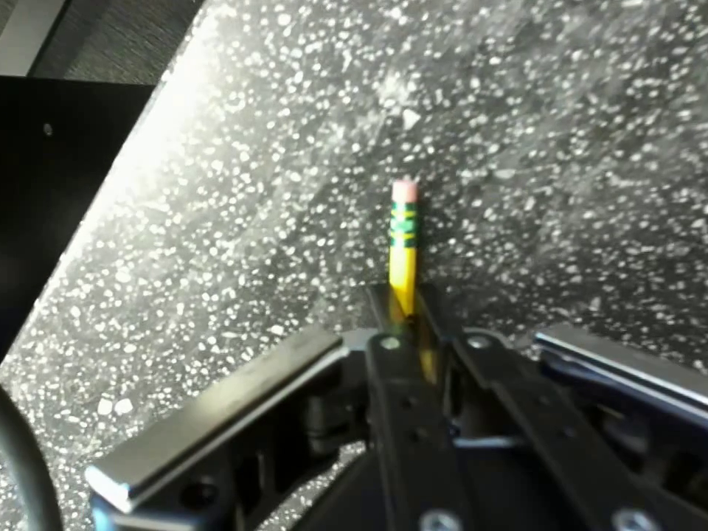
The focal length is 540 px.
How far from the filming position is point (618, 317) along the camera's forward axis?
0.18 metres

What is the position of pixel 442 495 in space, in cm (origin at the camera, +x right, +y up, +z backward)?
(1.2, -3.1, -7.4)

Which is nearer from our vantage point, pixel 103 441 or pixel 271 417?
pixel 271 417

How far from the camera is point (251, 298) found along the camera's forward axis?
0.591 ft

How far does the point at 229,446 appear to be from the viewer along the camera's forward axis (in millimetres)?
100

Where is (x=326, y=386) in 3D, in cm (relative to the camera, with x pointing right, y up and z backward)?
(-0.5, -2.3, -10.2)

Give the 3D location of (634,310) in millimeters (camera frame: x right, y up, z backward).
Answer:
(88, -14, -177)

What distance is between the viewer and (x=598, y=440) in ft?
0.29

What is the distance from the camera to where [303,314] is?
18.2 cm

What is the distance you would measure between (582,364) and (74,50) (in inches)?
43.52

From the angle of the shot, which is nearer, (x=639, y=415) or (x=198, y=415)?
(x=198, y=415)

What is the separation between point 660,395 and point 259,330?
0.384 ft

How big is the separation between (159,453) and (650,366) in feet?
0.34

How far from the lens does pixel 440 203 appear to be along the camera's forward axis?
6.63 inches

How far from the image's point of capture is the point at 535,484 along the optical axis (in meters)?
0.09

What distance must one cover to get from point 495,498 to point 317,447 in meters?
0.04

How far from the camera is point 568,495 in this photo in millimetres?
79

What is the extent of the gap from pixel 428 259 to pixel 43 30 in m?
1.04

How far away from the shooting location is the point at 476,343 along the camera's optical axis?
12.7 cm

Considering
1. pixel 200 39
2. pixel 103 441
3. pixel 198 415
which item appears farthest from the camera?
pixel 103 441

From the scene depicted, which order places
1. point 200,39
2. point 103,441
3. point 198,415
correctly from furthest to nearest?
point 103,441 > point 200,39 > point 198,415

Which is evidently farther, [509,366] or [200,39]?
[200,39]

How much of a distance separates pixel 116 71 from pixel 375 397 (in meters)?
1.07
